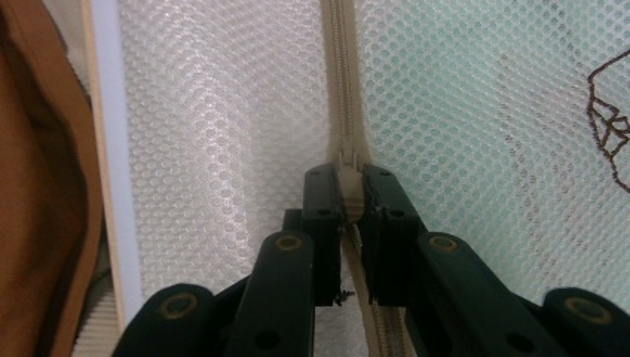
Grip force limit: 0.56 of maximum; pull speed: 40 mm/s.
how far away is the zip slider at (348, 167) from pixel (453, 249)
Report lengths in cm. No need to be exact. Say it as you would aloud.
Answer: Four centimetres.
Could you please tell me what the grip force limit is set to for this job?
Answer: The grip force limit is set to 0.56 of maximum.
Which has the larger depth value, pixel (320, 107) or pixel (409, 298)?
Answer: Pixel (320, 107).
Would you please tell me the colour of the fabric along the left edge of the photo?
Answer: The fabric along the left edge is a rusty brown.
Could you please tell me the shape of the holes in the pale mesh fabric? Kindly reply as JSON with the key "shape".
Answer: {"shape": "roughly hexagonal, like a honeycomb"}
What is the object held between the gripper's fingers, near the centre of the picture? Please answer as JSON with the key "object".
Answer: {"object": "zip slider"}
